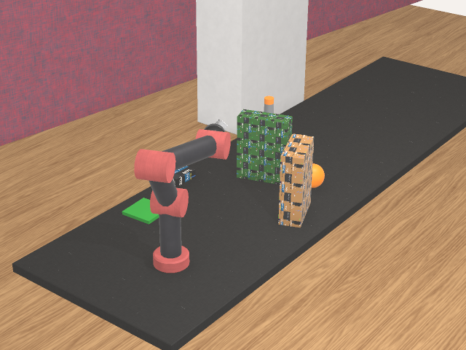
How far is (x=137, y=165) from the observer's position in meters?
2.077

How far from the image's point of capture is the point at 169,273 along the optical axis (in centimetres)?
230.2

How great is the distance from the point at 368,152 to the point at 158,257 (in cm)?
94.4

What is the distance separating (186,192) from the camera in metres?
2.250

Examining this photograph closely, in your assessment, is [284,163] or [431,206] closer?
[284,163]

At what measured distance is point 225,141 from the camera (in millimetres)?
2322

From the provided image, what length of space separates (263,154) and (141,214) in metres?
0.425

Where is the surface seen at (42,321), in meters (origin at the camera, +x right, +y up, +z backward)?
(-0.732, -0.564, -3.416)

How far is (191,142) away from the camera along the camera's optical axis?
2242mm

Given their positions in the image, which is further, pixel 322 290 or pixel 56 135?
pixel 56 135

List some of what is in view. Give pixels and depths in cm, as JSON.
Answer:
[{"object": "tile", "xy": [141, 211], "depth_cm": 256.3}]

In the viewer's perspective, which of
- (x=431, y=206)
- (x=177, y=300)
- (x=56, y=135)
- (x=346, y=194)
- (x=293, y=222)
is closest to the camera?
(x=177, y=300)

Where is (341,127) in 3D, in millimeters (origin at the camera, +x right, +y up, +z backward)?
(380, 164, -3103)

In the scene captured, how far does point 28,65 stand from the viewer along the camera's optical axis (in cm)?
472.7

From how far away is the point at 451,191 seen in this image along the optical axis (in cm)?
435.3

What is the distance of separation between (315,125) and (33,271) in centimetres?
122.5

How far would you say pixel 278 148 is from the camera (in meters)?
2.676

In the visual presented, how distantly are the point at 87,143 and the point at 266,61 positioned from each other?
3.523 ft
